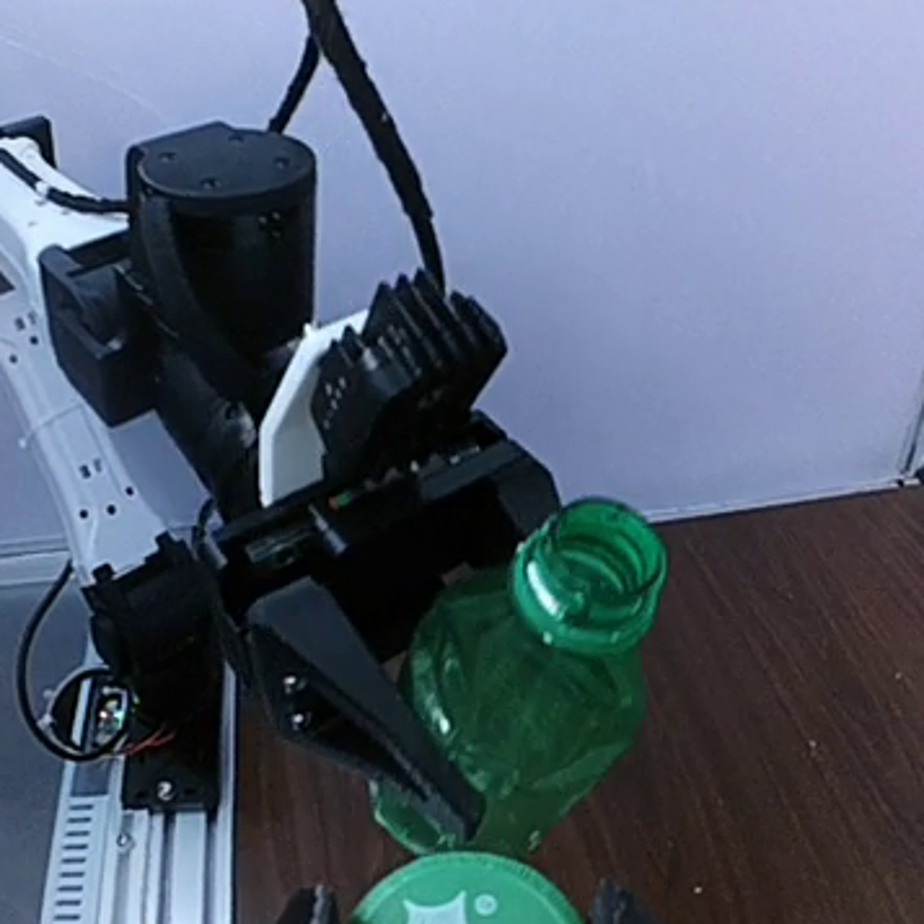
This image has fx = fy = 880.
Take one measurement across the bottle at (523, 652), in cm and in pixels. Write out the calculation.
Physical size ~ 6.0 cm
Opposite edges: (453, 585), (625, 749)
Size in pixels = sqrt((625 - 453)**2 + (749 - 585)**2) = 238 px
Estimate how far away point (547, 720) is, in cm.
19.3
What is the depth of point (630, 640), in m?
0.176
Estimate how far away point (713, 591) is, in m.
0.722
